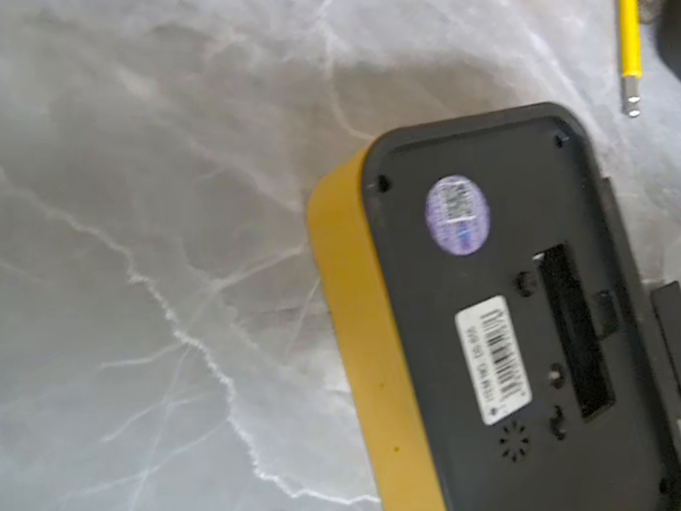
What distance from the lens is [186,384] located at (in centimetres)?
19.9

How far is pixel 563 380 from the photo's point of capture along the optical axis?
0.683 ft

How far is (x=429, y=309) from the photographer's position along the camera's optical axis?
19.1 centimetres

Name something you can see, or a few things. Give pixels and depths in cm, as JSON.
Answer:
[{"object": "alarm", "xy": [460, 494], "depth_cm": 18.6}]

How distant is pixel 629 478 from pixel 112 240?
17.3 cm

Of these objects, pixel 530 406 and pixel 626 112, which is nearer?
pixel 530 406

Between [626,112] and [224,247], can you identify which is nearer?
[224,247]

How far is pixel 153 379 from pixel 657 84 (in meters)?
0.266

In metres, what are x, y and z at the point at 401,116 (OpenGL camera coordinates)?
(0.023, 0.048, -0.241)

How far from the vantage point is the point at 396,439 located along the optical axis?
19.7 centimetres

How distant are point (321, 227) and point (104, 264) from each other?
0.058 meters

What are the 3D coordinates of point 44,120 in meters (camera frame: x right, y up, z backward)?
(-0.074, 0.034, -0.194)

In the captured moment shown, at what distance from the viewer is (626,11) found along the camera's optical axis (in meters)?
0.299

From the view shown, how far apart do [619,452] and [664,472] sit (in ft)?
0.079

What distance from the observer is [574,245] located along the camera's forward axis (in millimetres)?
220

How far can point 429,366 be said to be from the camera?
18.7 cm

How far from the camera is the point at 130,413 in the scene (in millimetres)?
192
